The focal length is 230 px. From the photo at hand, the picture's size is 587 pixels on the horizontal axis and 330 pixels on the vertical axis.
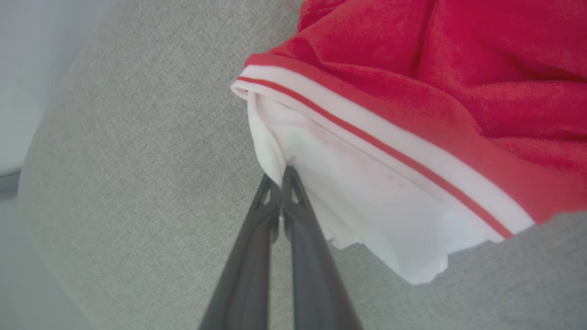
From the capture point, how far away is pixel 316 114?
0.107 m

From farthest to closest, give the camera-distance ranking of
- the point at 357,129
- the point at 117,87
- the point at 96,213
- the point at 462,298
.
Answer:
the point at 96,213 → the point at 117,87 → the point at 462,298 → the point at 357,129

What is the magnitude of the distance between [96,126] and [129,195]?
66mm

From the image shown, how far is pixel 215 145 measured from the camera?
155 millimetres

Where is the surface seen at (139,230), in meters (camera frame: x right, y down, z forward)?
(-0.131, 0.063, 0.187)

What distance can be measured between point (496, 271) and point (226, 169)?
0.585 feet

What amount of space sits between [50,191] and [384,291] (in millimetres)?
324

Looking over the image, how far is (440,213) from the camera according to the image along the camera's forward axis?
10.1 cm

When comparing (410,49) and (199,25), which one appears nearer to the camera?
(410,49)

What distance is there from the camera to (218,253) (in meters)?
0.169

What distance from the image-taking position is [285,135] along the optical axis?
0.114m

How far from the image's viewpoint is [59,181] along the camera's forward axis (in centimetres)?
21.1

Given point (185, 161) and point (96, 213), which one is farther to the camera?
point (96, 213)

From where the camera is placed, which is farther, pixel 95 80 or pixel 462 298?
pixel 95 80

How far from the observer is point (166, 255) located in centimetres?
18.3

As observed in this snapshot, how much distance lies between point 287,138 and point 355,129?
33 mm

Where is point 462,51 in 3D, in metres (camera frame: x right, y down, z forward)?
(0.083, -0.052, 0.107)

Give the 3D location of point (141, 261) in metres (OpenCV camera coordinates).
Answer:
(-0.133, 0.093, 0.192)

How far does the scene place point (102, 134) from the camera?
18.5 cm

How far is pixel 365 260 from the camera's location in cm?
14.2

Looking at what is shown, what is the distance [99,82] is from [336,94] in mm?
199

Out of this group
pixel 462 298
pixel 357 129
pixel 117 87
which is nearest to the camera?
pixel 357 129

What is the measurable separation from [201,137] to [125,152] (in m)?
0.076
